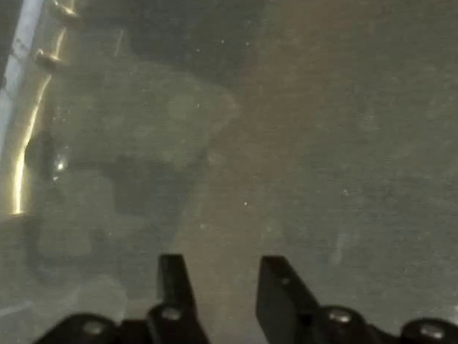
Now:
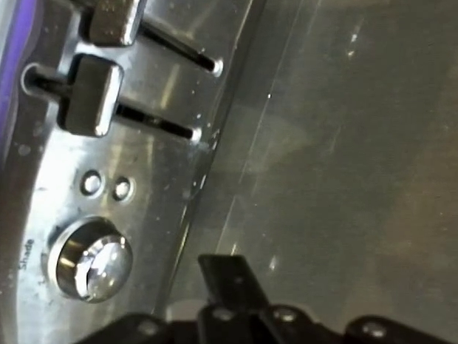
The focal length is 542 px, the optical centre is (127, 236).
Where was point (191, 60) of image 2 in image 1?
out of view
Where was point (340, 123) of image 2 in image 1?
[71, 11]
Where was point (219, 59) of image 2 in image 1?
out of view
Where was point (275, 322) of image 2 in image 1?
on the gripper
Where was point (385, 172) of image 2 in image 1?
[104, 56]
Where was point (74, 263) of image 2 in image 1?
out of view
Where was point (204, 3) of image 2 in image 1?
out of view
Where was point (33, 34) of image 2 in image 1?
out of view
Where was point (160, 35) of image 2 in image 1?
out of view
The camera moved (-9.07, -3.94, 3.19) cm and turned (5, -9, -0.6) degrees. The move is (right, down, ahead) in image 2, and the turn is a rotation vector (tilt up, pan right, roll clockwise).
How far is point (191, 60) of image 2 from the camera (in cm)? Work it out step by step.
Same point in image 1: out of view, so can't triangulate
Estimated depth ≈ 25.2 cm
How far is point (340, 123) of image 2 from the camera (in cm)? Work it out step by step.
Same point in image 1: (71, 11)
Lens distortion: small
Corrected for the turn = (71, 11) rotated by (-5, 9, 0.6) degrees = (159, 65)
Shift in x = 159 - 340 = -181 px
Pixels from centre = 159 - 127 = 32 px
Depth = (focal length × move right - pixels from centre × move ahead) / shift = (542 × (-9.07) - 32 × 3.19) / (-181) = (-4915.94 - 102.08) / (-181) = -5018.02 / (-181) = 27.7 cm
